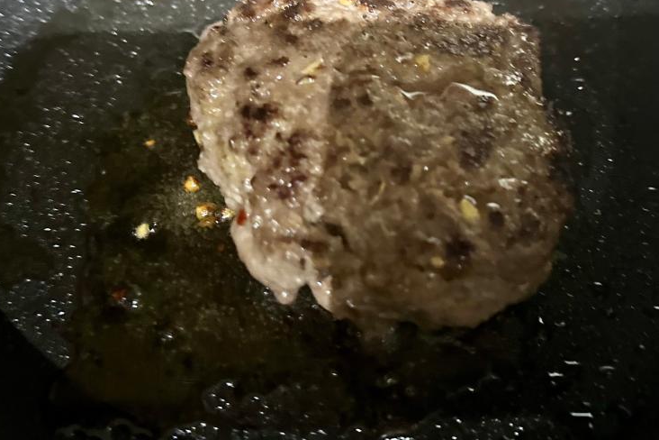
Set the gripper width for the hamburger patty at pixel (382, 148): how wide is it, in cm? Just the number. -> 11.0
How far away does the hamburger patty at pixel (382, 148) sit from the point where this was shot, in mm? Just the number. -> 228
